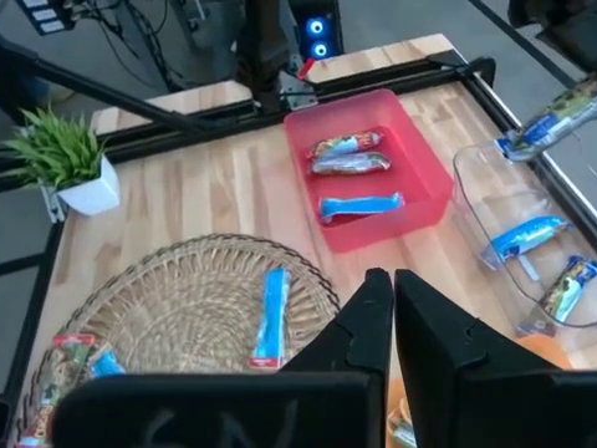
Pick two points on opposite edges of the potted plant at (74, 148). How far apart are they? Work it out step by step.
Actual size: about 10.3 cm
Opposite edges: (53, 189), (87, 126)
Size in the image = sqrt((87 - 53)^2 + (189 - 126)^2) = 72 px
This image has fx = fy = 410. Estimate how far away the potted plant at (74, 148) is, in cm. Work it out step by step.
Depth = focal length * actual size / size in the image = 410 * 10.3 / 72 = 58.7 cm
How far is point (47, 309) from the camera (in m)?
0.533
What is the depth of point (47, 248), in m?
0.602
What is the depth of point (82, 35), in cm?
165.8
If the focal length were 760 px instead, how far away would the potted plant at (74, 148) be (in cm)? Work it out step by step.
Depth = focal length * actual size / size in the image = 760 * 10.3 / 72 = 108.7 cm
